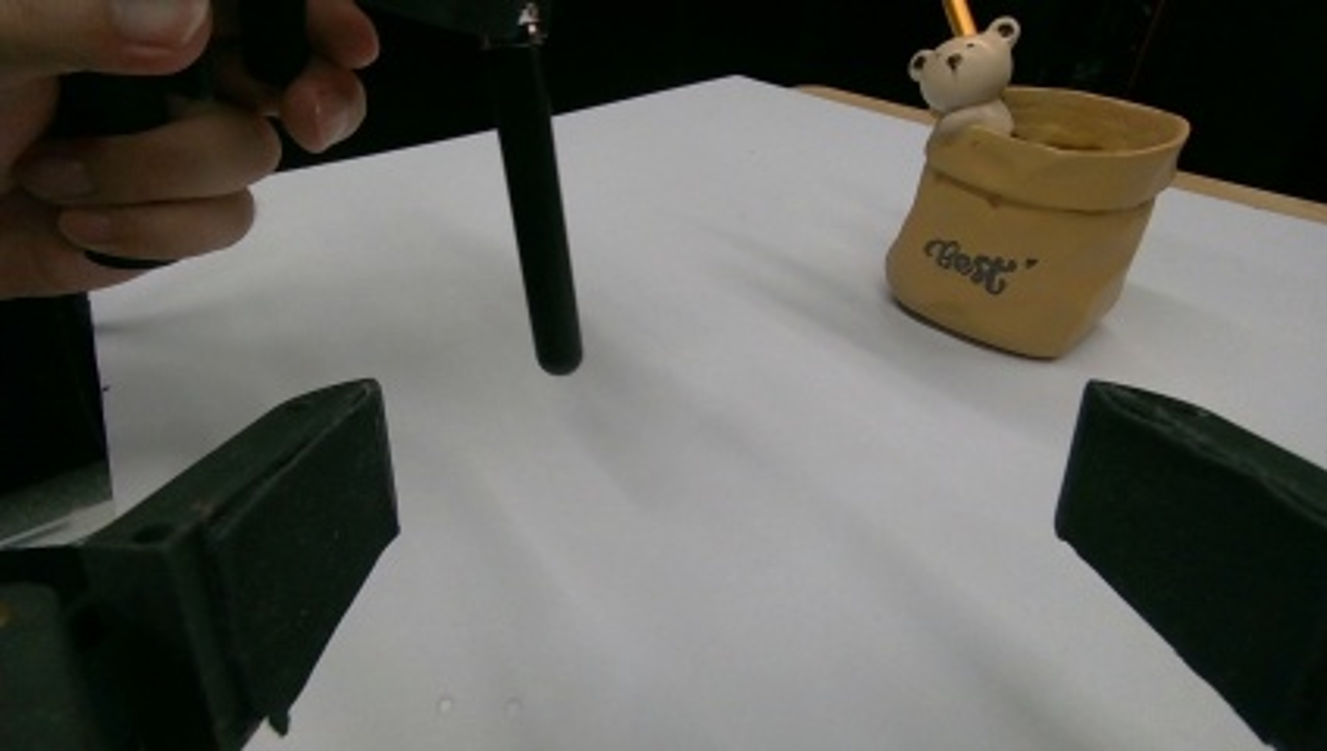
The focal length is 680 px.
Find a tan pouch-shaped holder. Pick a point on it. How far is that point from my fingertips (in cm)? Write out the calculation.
Where the fingertips would meet: pixel (715, 415), depth ≈ 11.2 cm
Tan pouch-shaped holder: pixel (1012, 255), depth ≈ 22.8 cm
Ahead = object depth - fingertip depth = 22.8 - 11.2 = 11.6 cm
Right of the fingertips ≈ 10.9 cm
Down from the fingertips ≈ -4.7 cm
Total distance = sqrt(ahead^2 + right^2 + down^2) = sqrt(11.6^2 + 10.9^2 + (-4.7)^2) = 16.6 cm
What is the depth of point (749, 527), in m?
0.186
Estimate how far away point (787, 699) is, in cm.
14.6
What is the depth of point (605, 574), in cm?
17.5
